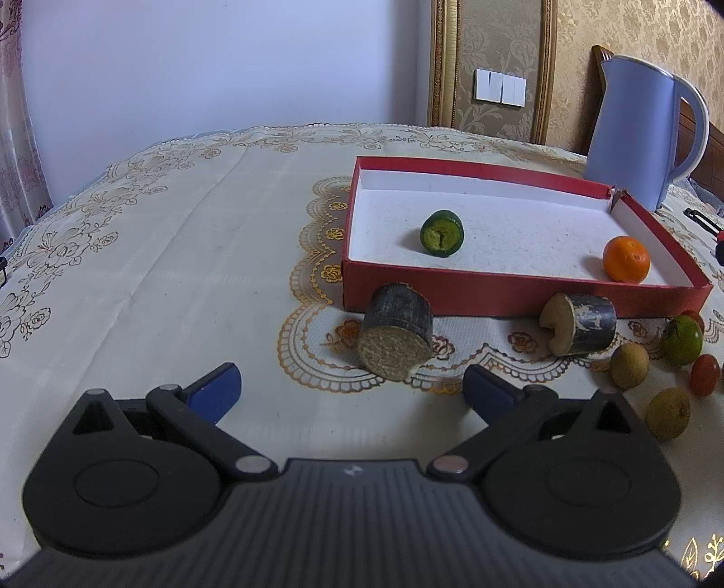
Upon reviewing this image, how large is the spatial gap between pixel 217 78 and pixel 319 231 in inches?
29.51

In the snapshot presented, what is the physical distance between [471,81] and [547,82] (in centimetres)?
26.8

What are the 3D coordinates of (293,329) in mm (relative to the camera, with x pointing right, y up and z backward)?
(-33, -23, -180)

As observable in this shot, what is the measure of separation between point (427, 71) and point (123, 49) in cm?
84.1

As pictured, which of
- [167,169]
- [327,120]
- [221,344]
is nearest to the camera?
[221,344]

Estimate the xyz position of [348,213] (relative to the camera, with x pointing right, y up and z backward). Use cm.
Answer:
(-0.3, 4.7, -21.6)

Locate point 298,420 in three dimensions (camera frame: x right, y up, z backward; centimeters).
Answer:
(-2.4, -5.8, -13.6)

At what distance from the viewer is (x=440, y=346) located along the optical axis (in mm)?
171

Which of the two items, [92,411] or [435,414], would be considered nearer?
[92,411]

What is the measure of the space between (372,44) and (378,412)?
917mm

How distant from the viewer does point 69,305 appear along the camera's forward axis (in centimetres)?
18.8

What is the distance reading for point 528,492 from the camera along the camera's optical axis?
4.7cm

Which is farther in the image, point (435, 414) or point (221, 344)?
point (221, 344)

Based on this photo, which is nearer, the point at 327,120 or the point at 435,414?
the point at 435,414

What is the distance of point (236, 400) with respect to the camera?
0.133m

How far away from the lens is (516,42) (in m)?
0.680

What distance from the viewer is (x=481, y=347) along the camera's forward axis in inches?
6.68

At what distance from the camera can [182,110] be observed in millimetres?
740

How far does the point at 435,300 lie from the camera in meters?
0.179

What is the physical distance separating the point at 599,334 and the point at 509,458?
0.131 meters

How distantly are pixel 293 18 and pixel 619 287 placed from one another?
0.906 metres

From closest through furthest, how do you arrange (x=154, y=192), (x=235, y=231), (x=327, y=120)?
(x=235, y=231), (x=154, y=192), (x=327, y=120)

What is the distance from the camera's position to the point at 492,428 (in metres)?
0.072
